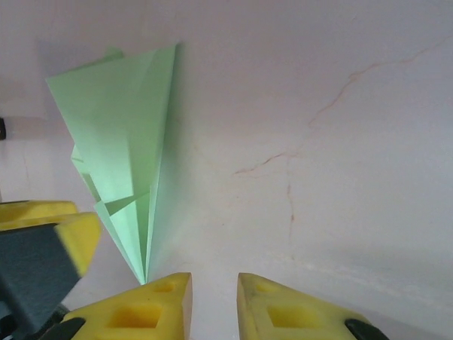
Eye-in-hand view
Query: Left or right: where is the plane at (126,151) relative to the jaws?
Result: Left
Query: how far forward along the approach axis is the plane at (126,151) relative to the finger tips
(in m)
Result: Roughly 0.137 m
